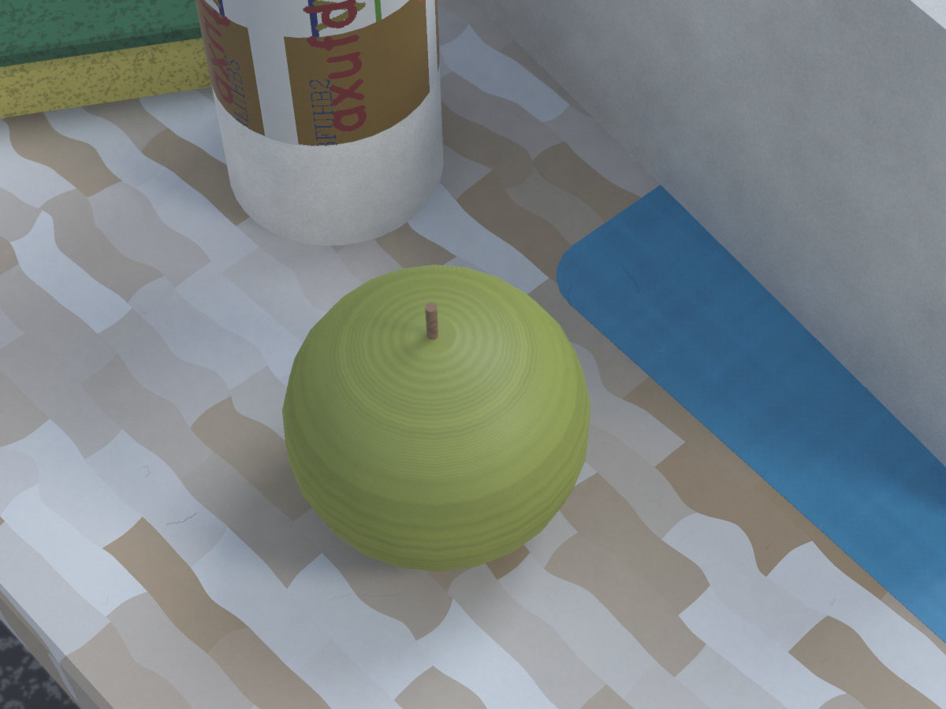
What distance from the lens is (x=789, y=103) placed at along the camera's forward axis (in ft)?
1.36

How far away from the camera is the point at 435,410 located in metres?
0.37

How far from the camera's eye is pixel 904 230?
1.310ft

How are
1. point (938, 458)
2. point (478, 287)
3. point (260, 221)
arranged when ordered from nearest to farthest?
point (478, 287) < point (938, 458) < point (260, 221)

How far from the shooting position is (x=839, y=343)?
0.45m

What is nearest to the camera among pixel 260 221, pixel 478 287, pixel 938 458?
pixel 478 287

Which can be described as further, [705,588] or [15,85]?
[15,85]

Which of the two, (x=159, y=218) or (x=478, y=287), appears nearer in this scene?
(x=478, y=287)

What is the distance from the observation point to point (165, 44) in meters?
0.49

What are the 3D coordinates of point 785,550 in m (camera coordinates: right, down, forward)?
(0.074, 0.047, 0.422)

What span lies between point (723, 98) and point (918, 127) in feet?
0.23

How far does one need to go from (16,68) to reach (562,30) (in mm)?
151

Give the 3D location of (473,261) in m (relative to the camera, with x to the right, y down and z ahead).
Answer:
(0.000, -0.025, 0.473)

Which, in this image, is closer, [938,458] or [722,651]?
[722,651]

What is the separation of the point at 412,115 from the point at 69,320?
105mm

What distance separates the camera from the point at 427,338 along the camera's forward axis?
37.9cm

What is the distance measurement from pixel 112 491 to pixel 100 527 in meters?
0.01

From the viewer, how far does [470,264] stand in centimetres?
47.2

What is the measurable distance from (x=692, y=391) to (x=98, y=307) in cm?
15.7

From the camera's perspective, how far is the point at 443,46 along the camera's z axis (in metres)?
0.52

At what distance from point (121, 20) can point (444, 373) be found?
175 mm

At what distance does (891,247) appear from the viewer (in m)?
0.41

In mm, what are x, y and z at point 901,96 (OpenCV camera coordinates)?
(91, -55, 376)
